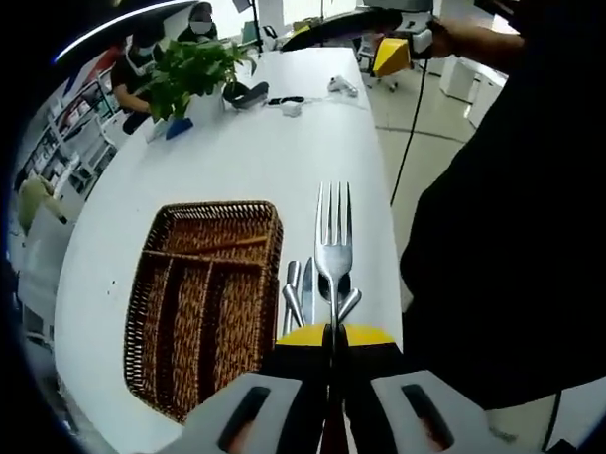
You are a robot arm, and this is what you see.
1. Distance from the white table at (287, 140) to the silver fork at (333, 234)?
405 millimeters
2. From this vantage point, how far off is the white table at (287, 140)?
476 millimeters
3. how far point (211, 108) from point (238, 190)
401 millimeters
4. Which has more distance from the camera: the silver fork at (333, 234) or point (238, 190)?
point (238, 190)
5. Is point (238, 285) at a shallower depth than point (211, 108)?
yes
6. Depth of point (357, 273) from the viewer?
292 millimeters
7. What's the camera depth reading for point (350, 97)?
586 millimeters
